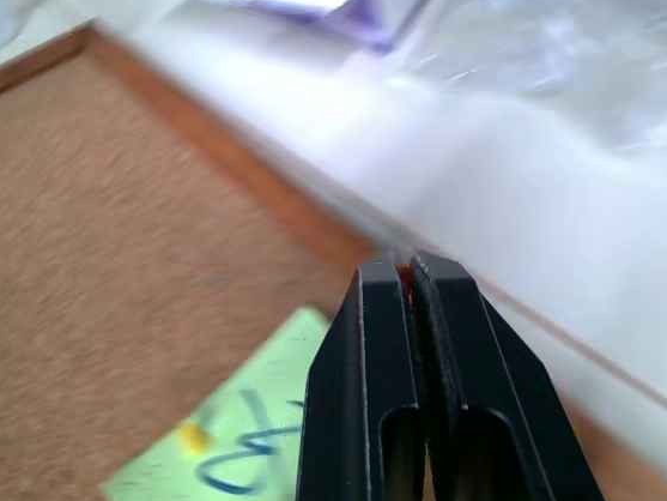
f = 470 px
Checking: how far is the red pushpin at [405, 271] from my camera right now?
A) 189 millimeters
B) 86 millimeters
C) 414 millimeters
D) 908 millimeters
B)

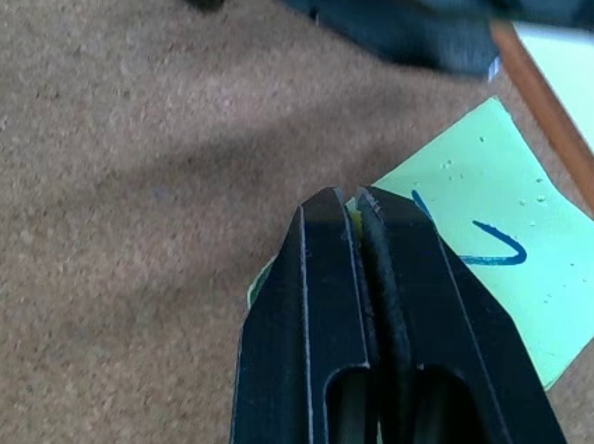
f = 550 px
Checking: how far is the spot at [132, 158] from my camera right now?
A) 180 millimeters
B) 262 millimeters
A)

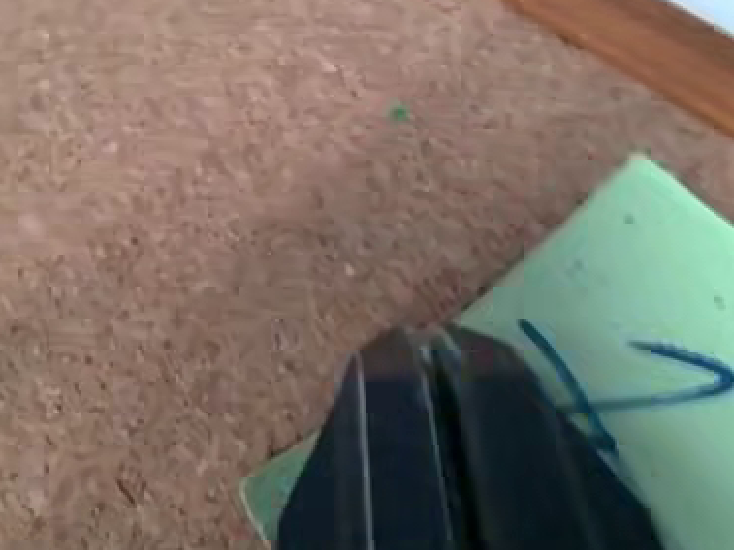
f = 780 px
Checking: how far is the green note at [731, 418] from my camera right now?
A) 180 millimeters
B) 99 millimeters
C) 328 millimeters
B)

